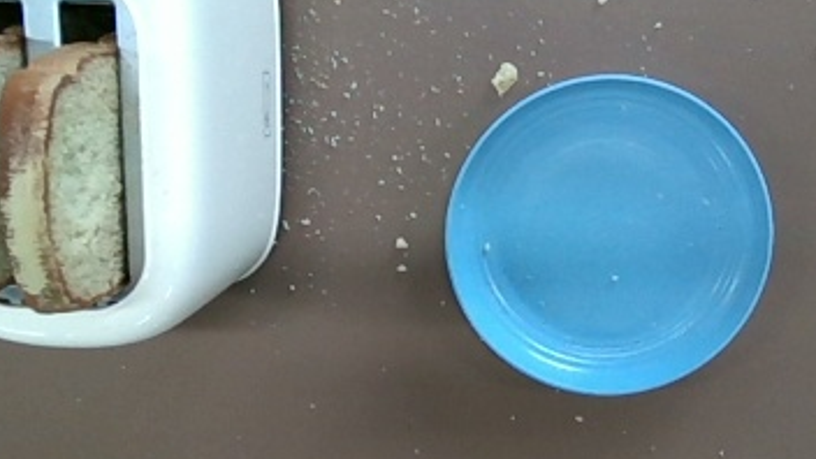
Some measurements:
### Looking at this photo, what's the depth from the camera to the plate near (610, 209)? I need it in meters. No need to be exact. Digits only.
0.56

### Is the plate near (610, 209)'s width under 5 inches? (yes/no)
No.

